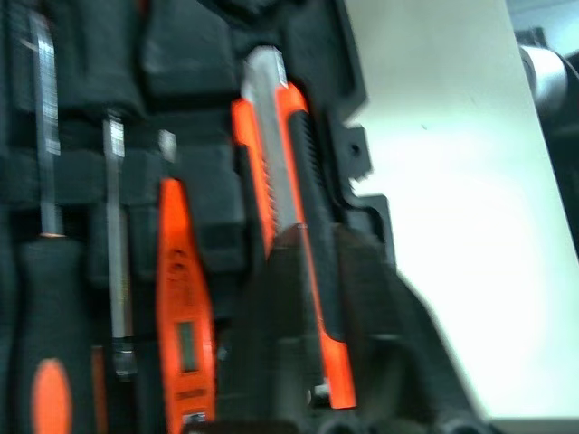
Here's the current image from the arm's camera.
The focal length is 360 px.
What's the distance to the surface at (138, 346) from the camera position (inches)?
5.1
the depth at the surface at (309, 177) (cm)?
13.7
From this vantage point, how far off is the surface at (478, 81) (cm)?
18.8
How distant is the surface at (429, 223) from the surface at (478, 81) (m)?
0.084
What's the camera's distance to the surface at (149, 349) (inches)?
5.1
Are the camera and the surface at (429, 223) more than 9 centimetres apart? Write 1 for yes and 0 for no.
1
